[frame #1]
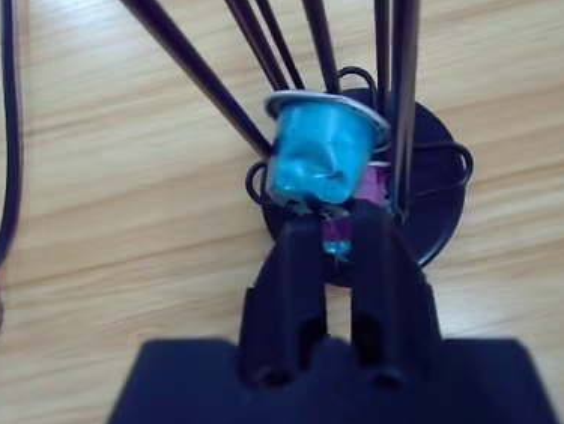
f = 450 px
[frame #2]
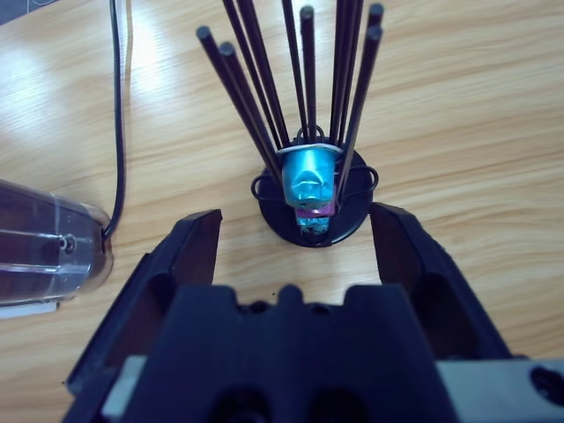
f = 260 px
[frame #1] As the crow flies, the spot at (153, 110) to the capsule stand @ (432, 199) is seven inches.
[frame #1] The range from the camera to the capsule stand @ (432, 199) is nine inches.
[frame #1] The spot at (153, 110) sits eleven inches from the camera.
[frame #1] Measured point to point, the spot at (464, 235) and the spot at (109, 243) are eight inches apart.
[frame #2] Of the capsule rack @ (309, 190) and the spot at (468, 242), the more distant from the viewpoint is the spot at (468, 242).
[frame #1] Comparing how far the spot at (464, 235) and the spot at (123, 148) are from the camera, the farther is the spot at (123, 148).
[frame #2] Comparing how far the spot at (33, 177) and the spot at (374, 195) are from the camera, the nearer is the spot at (374, 195).
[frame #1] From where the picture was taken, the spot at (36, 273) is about eleven inches away.
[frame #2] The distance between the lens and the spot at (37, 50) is thirteen inches.
